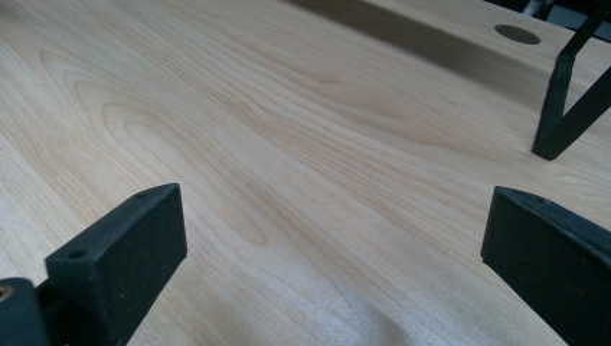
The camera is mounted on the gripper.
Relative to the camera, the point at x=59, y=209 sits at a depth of 4.9 inches.
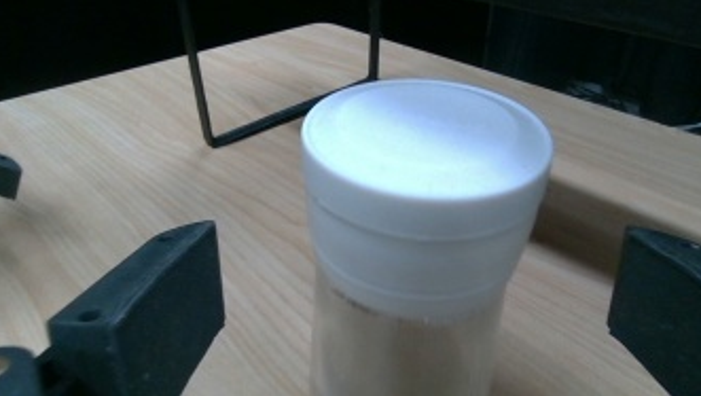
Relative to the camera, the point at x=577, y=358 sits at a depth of 6.9 inches.
